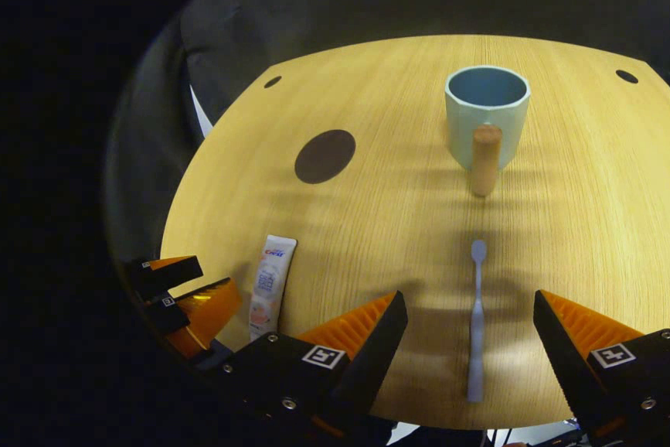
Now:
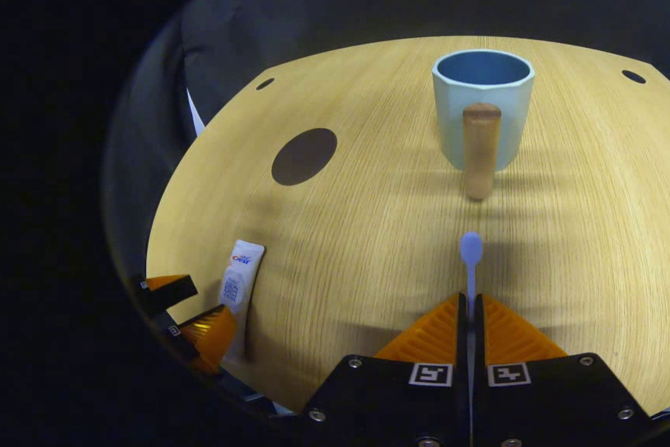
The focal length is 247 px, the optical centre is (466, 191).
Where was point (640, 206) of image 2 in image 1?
[620, 201]
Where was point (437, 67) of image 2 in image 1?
[448, 85]
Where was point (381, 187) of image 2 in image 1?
[399, 185]
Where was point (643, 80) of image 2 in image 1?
[636, 79]
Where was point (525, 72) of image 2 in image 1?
[523, 92]
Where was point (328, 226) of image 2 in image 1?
[355, 219]
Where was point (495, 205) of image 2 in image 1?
[496, 199]
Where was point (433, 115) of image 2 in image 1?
[441, 117]
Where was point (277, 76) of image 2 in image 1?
[284, 75]
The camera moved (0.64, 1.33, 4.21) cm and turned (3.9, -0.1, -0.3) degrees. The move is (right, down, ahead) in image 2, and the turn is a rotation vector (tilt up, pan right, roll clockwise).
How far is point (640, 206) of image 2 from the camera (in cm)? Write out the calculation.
Match in image 1: (620, 201)
Lens distortion: too large to triangulate
Depth by eye ≈ 19.3 cm
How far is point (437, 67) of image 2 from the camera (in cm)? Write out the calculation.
Match in image 1: (448, 85)
Lens distortion: too large to triangulate
Depth by eye ≈ 16.4 cm
